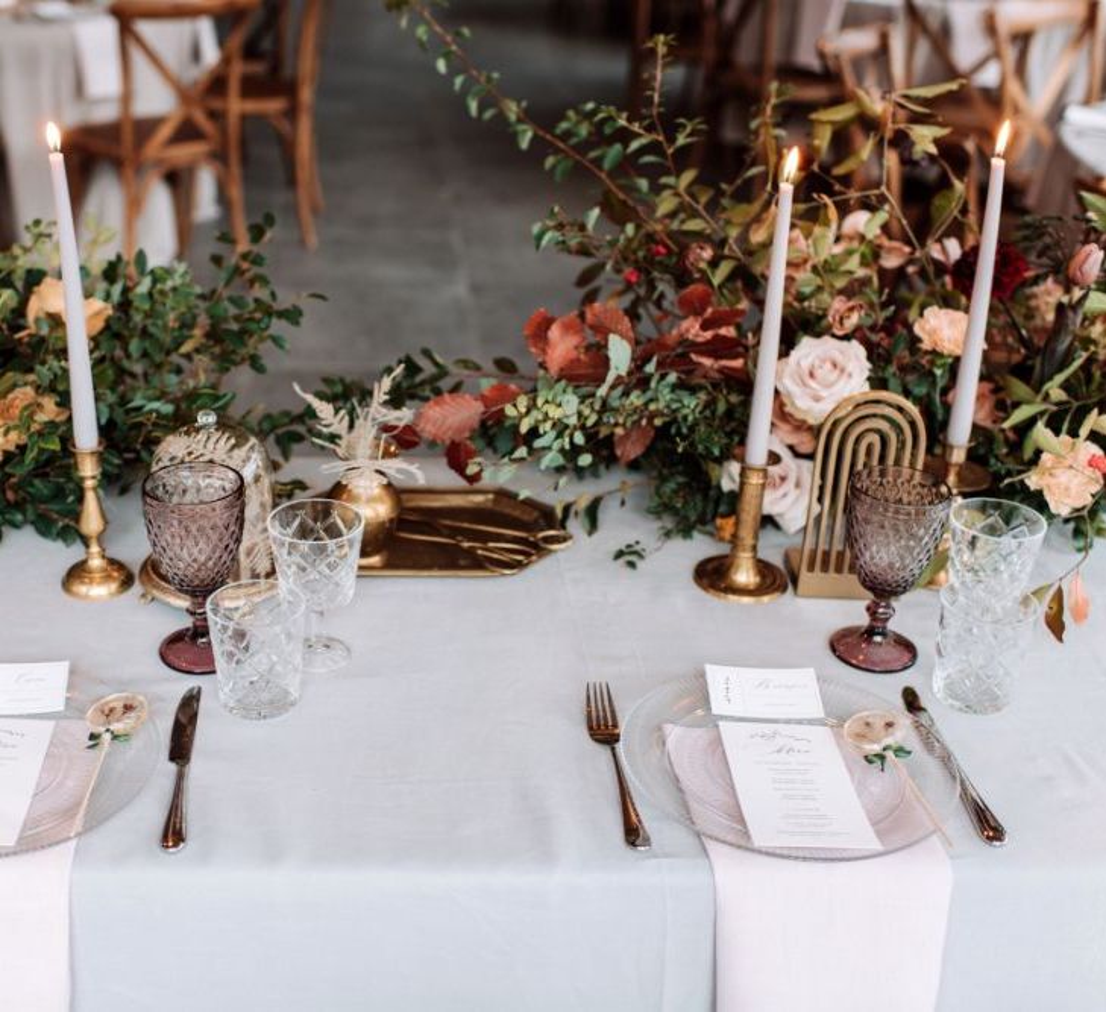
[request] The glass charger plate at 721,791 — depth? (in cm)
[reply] I'd say 172.2 cm.
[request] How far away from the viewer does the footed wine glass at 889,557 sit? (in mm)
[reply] It's 1877 mm away.
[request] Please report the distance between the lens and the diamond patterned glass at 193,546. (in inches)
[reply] It's roughly 71.8 in from the lens.
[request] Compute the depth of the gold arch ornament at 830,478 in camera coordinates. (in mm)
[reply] 2010 mm or so.
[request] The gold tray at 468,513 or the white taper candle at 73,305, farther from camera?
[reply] It would be the gold tray.
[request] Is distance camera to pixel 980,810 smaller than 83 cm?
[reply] no
